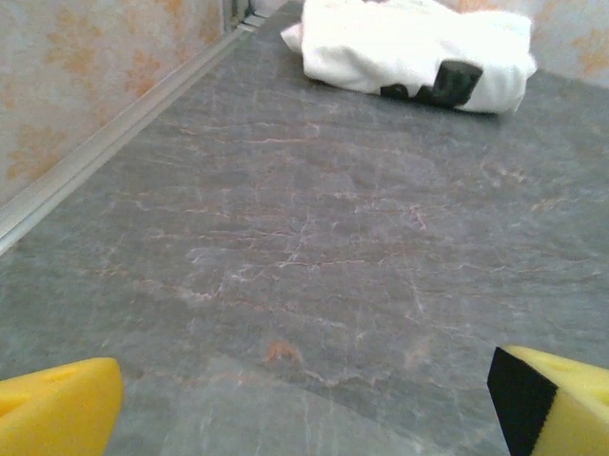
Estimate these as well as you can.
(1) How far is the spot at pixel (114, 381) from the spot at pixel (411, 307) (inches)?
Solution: 6.9 inches
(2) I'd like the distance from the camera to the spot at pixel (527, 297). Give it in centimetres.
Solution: 23.5 centimetres
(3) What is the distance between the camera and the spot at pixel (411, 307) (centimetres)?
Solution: 22.2 centimetres
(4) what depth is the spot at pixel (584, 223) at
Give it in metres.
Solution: 0.282 metres
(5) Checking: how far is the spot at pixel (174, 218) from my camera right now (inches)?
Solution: 9.6 inches
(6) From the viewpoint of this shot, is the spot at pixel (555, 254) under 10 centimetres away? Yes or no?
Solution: no
